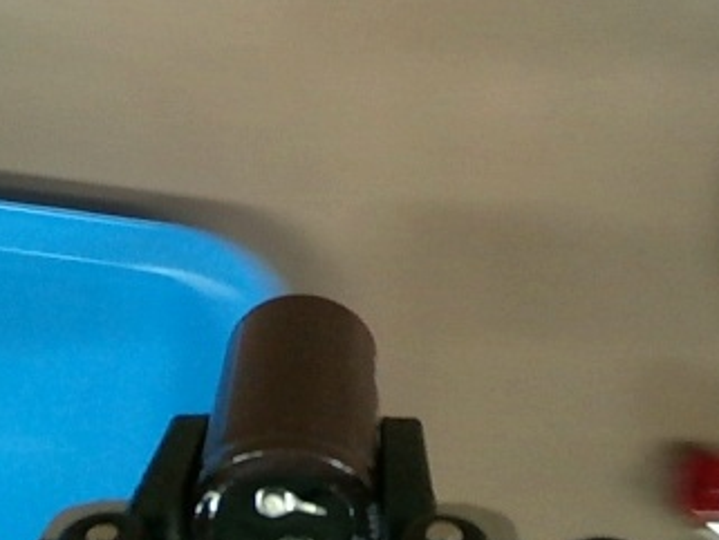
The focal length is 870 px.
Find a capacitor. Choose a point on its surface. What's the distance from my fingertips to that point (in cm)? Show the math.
Where the fingertips would meet: pixel (293, 499), depth ≈ 16.4 cm
Capacitor: pixel (290, 444), depth ≈ 12.4 cm
Forward = object depth - fingertip depth = 12.4 - 16.4 = -4.0 cm
Right of the fingertips ≈ 0.2 cm
Down from the fingertips ≈ -2.3 cm
Total distance = sqrt(forward^2 + right^2 + down^2) = sqrt((-4.0)^2 + 0.2^2 + (-2.3)^2) = 4.6 cm
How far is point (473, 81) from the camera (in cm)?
24.6
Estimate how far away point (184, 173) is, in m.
0.250
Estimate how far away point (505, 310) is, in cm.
26.3
